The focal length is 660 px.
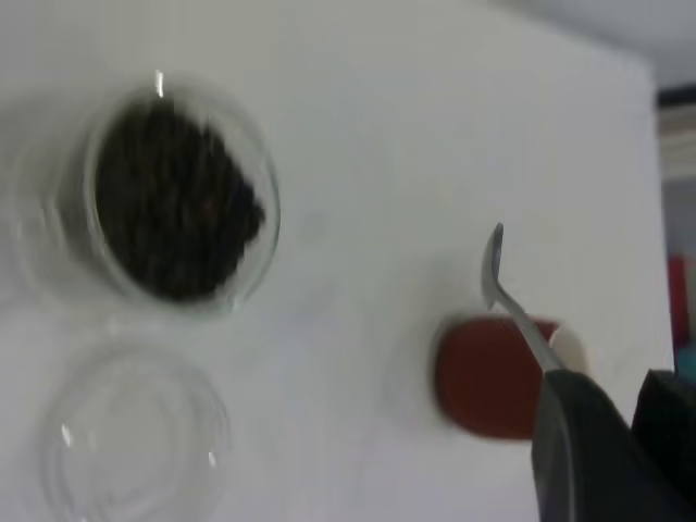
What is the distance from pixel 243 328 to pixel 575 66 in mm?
522

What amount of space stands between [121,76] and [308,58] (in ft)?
0.428

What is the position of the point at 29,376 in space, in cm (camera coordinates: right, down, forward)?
(-13.6, 4.5, 28.1)

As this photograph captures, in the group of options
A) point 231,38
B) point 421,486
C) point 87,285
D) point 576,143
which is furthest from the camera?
point 576,143

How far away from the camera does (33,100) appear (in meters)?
0.285

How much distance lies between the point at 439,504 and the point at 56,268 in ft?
1.089

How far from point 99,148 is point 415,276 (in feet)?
0.959

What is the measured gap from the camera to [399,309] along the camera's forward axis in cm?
47.1

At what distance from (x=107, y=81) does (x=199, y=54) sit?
0.187 ft

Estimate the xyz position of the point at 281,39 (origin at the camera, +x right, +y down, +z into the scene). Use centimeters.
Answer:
(-4.4, -13.5, 39.3)

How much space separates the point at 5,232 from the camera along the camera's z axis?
274 millimetres

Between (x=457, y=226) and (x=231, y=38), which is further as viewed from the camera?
(x=457, y=226)

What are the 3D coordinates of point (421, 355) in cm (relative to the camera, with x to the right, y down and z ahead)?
(4.8, 6.3, 48.7)

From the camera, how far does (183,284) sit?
251 mm

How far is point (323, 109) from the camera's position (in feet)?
1.374

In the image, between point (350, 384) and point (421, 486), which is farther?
point (421, 486)

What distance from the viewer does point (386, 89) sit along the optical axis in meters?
0.467

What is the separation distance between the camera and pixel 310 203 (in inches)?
16.06

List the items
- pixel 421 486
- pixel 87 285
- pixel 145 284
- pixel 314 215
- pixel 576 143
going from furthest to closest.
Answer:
pixel 576 143 > pixel 421 486 > pixel 314 215 > pixel 87 285 > pixel 145 284

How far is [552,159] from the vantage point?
2.188 ft

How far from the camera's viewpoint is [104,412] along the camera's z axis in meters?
0.305

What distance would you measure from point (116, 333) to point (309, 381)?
129 mm

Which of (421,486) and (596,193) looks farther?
(596,193)
